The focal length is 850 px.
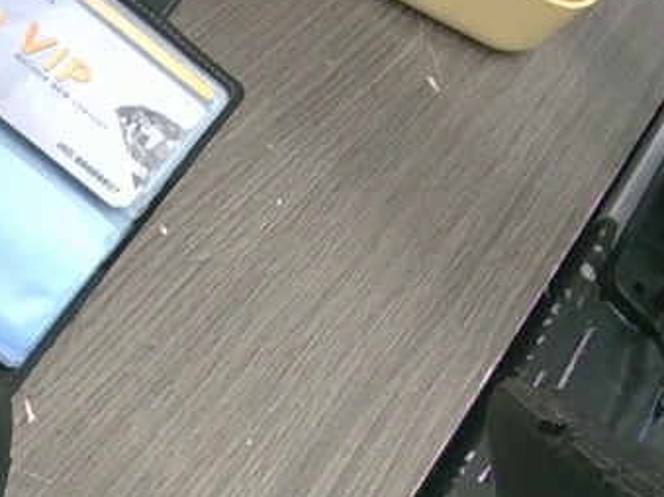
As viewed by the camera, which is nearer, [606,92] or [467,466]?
[467,466]

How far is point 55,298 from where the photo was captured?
0.818 feet

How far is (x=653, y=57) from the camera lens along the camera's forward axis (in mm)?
491

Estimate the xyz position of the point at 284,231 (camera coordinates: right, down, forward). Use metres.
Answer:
(-0.018, -0.006, 0.314)

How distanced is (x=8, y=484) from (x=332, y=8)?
242mm

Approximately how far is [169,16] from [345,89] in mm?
79

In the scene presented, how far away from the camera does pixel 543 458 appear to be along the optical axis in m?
0.121

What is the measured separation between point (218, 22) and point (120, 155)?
0.089m

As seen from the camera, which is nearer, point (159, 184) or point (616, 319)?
point (159, 184)

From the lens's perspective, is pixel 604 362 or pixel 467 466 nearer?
pixel 467 466

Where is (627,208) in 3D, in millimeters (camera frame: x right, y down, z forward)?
(142, -19, 424)

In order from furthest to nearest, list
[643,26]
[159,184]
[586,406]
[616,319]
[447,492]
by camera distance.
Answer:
[643,26]
[616,319]
[586,406]
[447,492]
[159,184]

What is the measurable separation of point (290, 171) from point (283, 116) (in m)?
0.024

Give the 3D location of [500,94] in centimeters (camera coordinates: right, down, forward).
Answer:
(7.8, -7.2, 41.0)

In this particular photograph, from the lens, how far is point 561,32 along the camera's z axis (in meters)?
0.455

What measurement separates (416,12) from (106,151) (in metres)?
0.187

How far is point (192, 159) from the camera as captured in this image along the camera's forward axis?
11.93 inches

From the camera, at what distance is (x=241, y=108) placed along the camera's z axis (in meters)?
0.327

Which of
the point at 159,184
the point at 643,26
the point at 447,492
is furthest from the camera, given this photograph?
the point at 643,26

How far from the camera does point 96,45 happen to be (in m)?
0.289

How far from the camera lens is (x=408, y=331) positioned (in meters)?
0.325

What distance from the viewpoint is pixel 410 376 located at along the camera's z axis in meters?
0.317

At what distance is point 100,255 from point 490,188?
0.611ft
